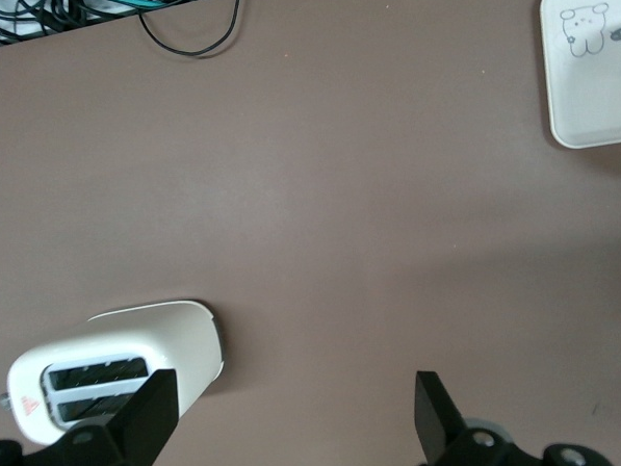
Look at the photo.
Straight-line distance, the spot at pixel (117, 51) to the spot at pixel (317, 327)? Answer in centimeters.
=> Approx. 50.8 centimeters
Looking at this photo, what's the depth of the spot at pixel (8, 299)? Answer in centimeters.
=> Approx. 66.0 centimeters
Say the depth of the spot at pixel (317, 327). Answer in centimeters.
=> Approx. 60.7 centimeters
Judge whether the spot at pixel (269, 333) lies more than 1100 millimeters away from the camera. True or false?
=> False
